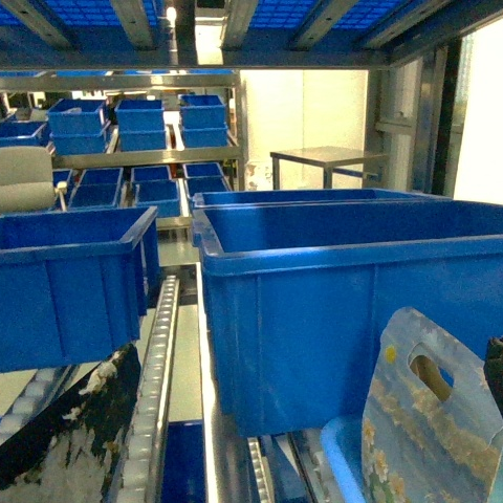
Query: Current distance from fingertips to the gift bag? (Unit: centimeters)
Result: 18.8cm
